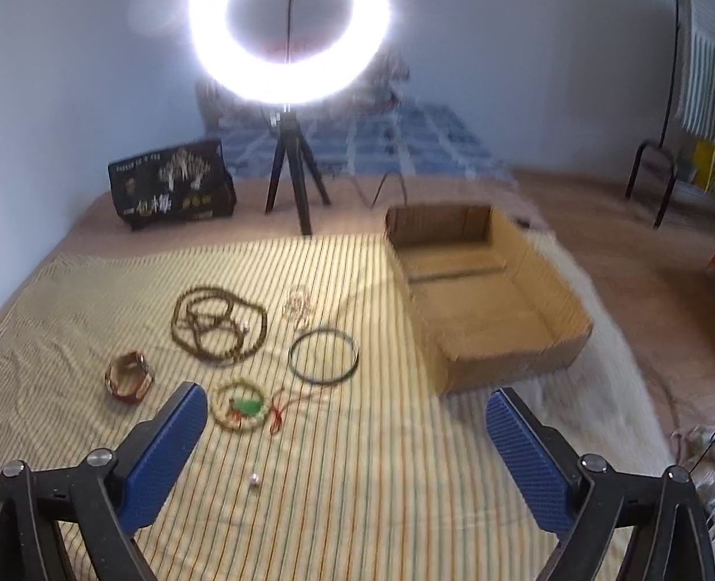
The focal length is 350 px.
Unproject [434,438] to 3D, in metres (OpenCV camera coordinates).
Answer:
(0.067, 0.127, 0.279)

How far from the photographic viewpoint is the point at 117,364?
1.029 feet

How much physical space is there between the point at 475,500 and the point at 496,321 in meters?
0.201

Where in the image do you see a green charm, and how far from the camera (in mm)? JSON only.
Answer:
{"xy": [238, 406], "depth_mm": 300}

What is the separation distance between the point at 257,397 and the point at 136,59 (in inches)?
38.83

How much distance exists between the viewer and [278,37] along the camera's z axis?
37.8 centimetres

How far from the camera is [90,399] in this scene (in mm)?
289

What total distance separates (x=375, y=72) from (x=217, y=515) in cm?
124.1

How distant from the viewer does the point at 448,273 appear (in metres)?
0.438

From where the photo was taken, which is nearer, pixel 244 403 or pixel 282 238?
pixel 244 403

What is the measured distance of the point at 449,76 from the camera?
57.37 inches

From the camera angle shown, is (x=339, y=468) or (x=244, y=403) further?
(x=244, y=403)

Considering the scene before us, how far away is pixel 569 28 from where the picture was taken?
1.164 m

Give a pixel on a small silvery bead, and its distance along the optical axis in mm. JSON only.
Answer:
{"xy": [254, 480], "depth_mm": 247}

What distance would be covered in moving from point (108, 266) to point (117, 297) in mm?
96

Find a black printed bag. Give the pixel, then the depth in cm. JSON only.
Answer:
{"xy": [170, 185], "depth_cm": 52.8}

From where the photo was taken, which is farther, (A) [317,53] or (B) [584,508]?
(A) [317,53]

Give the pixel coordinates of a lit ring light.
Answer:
(290, 7)

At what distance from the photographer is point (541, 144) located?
162.0cm

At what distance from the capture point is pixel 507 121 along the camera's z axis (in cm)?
157.0

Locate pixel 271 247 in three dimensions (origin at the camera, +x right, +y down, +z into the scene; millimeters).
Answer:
(-123, -62, 495)
